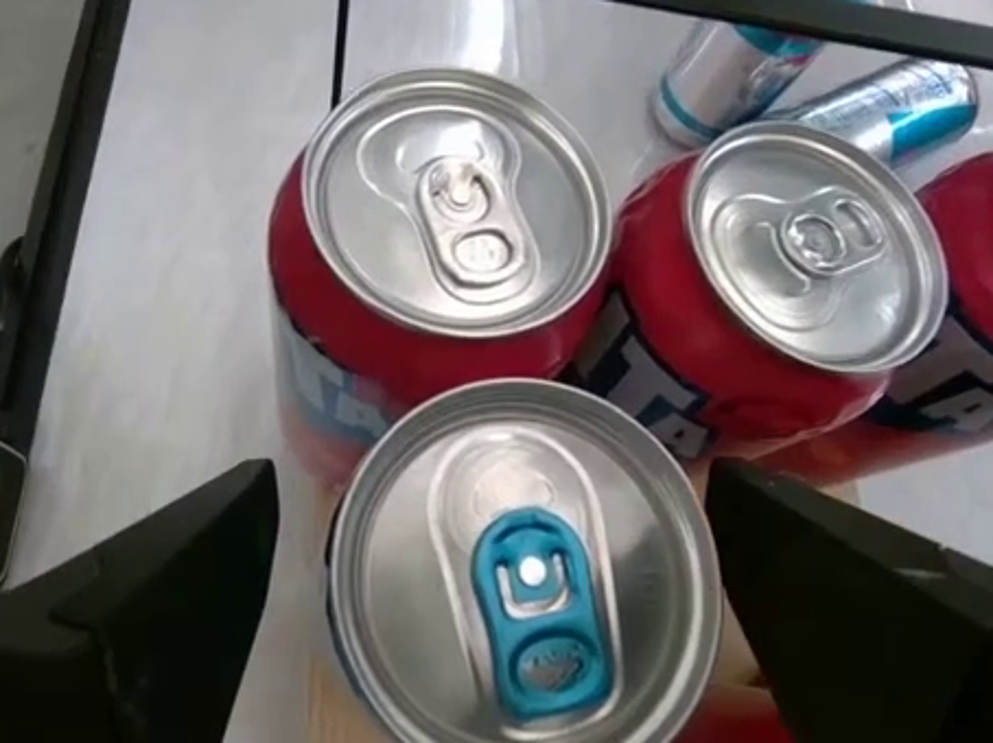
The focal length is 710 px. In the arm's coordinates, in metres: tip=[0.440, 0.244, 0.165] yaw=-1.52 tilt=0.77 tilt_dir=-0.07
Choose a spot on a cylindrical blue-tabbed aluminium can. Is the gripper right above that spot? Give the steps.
Cylindrical blue-tabbed aluminium can: at (521, 564)
Where the gripper would land: (491, 504)
Error right in the image ≈ 0.000 m
Error up in the image ≈ -0.011 m
Image right, in the arm's axes = (cos(yaw), sin(yaw)) = (cos(-1.52), sin(-1.52)) = (0.051, -0.999)
Image up, in the arm's axes = (-sin(yaw), cos(yaw)) = (0.999, 0.051)
Move = error right * image right + error up * image up = 0.000 * (0.051, -0.999) + (-0.011) * (0.999, 0.051) = (-0.011, -0.001) m
Goal = tip + move = (0.440, 0.244) + (-0.011, -0.001) = (0.429, 0.243) m
Length of the move = sqrt((-0.011)^2 + (-0.001)^2) = 0.011 m
Lined up (within 0.02 m)? 0.011 < 0.02, so yes
